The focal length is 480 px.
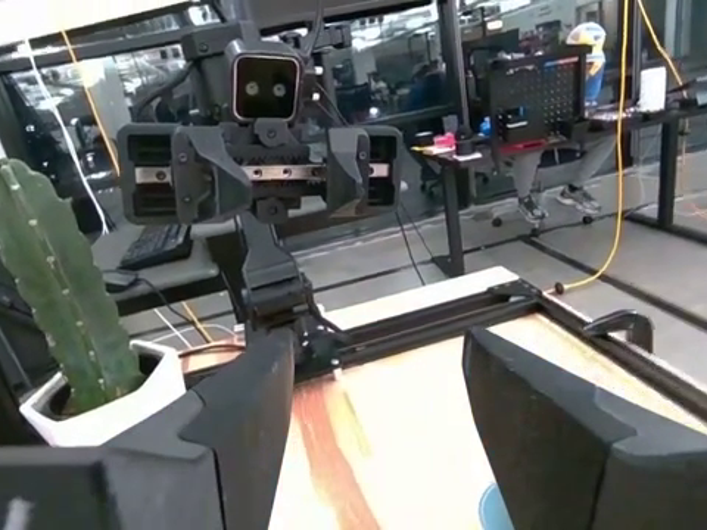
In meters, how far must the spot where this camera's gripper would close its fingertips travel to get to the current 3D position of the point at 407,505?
0.381

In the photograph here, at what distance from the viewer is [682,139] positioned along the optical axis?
2930mm

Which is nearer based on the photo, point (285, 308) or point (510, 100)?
point (285, 308)

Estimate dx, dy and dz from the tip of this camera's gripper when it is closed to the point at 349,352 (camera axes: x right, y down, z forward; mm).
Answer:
(-13, 104, 556)

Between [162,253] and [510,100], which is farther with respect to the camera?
[510,100]

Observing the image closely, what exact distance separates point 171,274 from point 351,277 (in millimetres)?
2161

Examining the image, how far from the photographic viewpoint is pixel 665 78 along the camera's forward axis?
8.261ft

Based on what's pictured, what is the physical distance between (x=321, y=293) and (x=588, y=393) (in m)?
2.886

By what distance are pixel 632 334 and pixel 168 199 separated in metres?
0.565

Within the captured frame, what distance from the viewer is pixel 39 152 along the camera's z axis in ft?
10.544

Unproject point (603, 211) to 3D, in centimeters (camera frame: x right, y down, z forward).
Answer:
(176.0, -37.9, 339.7)

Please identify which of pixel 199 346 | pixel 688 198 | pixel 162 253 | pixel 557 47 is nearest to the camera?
pixel 199 346

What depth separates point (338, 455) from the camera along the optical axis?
1.654 feet

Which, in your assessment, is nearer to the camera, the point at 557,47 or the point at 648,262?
the point at 557,47

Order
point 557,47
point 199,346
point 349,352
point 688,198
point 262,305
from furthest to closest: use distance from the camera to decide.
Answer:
point 688,198, point 557,47, point 199,346, point 349,352, point 262,305

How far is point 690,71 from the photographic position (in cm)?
401.9

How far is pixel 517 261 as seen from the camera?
116.13 inches

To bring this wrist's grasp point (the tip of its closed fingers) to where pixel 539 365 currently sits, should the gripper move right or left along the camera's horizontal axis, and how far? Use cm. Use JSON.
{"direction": "right", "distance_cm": 2.5}

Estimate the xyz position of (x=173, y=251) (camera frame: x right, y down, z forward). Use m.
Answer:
(-0.395, -0.030, 1.028)

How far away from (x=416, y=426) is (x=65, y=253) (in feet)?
1.295

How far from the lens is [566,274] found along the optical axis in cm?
266.8

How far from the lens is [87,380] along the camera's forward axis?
1.434 feet

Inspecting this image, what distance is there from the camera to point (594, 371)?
559 millimetres

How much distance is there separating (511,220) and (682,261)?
122.7 cm

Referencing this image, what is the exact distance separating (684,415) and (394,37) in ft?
11.377

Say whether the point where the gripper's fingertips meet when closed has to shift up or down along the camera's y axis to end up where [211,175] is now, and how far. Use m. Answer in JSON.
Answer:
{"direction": "up", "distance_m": 0.072}

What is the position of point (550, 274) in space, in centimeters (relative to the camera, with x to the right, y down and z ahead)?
(110.2, 5.4, 270.1)
